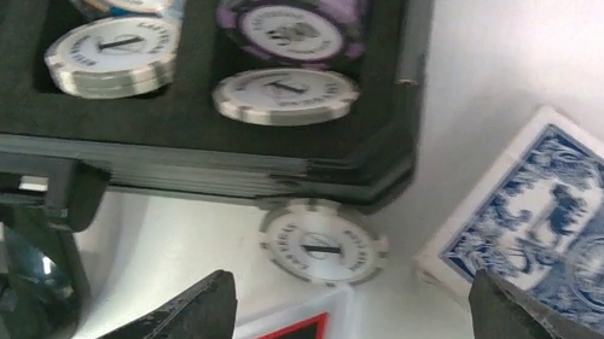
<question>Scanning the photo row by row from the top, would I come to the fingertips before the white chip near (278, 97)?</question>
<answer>no</answer>
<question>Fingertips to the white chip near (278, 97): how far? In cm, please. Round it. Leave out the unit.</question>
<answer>5</answer>
